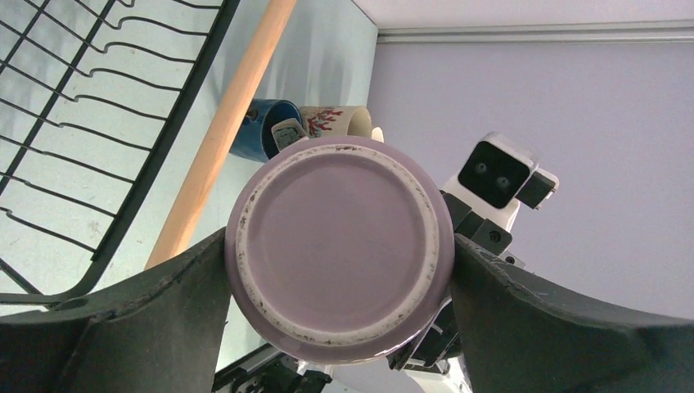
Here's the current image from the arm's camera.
How far away does the mauve cup @ x=338, y=250 sit from the point where this was shot? Reply in plain English. The range from the camera to the mauve cup @ x=338, y=250 is 12.3 centimeters.
Estimate the left/right move needed to align the gripper with the rack @ x=87, y=69. Reply in plain English. The arm's lateral step to align the jaws with the rack @ x=87, y=69 is 24.9 centimeters left.
how far is the rack @ x=87, y=69 in front of gripper along the direction its pointing
Reply in plain English. The forward offset of the rack @ x=87, y=69 from the gripper's fingertips along the approach axis is 22.8 centimeters.
side-to-side offset of the mauve cup @ x=338, y=250 from fingertips
Reply in plain English. In the left-right direction, the mauve cup @ x=338, y=250 is displaced from the claw by 0.2 centimeters left.
